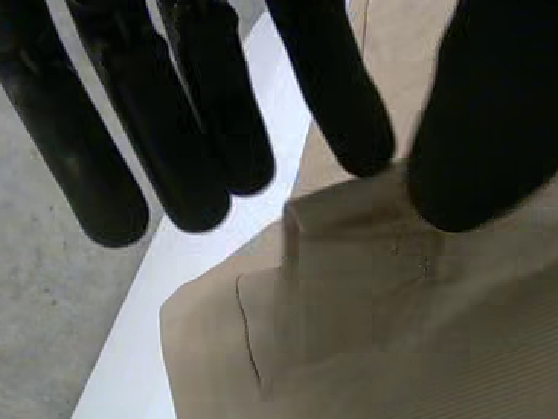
The estimated depth of the spot at pixel (60, 247) from the camera is 545 mm.
The spot at pixel (60, 377) sits 490 mm from the camera.
From the lens, the spot at pixel (12, 310) is about 492 mm away.
For the spot at pixel (8, 211) versus the spot at pixel (308, 116), the deeper object is the spot at pixel (8, 211).
The range from the camera to the spot at pixel (8, 204) is 533 mm.
The depth of the spot at pixel (267, 34) is 727 mm.
The distance from the spot at pixel (267, 34) to the spot at pixel (8, 204) is 363 mm.
The distance separating the spot at pixel (308, 116) and the spot at pixel (60, 377) is roughly 300 mm.
